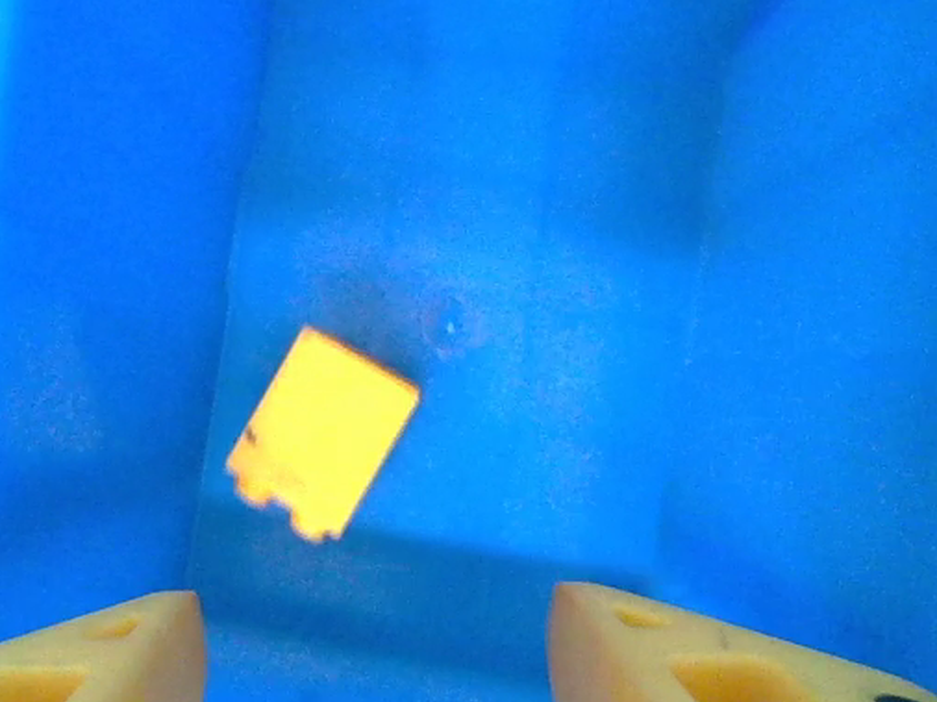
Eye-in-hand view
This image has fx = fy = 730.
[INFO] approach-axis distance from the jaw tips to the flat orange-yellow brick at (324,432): 0.074 meters
